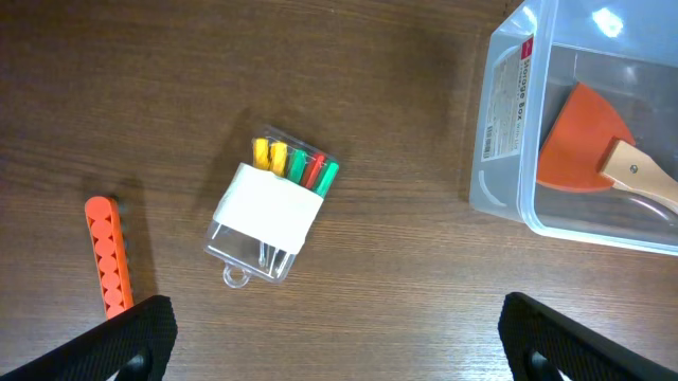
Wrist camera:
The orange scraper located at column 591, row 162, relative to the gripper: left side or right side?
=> Right for the orange scraper located at column 591, row 162.
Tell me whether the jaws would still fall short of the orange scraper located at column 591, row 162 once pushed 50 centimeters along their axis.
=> No
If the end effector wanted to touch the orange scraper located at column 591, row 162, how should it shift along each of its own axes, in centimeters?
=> Move 22.7 centimeters right, 4.0 centimeters down and 21.8 centimeters forward.
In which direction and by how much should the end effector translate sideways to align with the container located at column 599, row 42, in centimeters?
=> Something like 22.9 centimeters right.
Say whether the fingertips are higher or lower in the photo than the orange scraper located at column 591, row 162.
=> The fingertips are lower in the photo.
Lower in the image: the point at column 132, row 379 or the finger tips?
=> The point at column 132, row 379 is lower in the image.
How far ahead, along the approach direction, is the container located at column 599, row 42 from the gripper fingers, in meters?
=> Looks like 0.258 meters.
